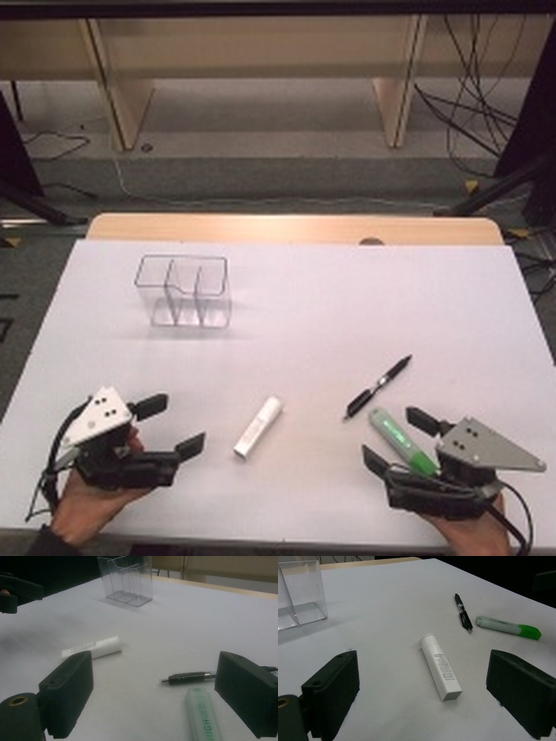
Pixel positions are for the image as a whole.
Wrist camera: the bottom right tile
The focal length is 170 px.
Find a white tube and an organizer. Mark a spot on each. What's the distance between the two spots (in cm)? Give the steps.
White tube: pixel (440, 666), depth ≈ 19.6 cm
Organizer: pixel (280, 592), depth ≈ 20.1 cm
Difference across the image ≈ 20.9 cm
Depth difference = 20.1 − 19.6 = 0.5 cm
Straight-line distance = √(difference across the image² + depth difference²) = √(20.9² + 0.5²) = 20.9 cm
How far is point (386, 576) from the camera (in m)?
0.429
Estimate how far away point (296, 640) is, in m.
0.216
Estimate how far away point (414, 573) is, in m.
0.483
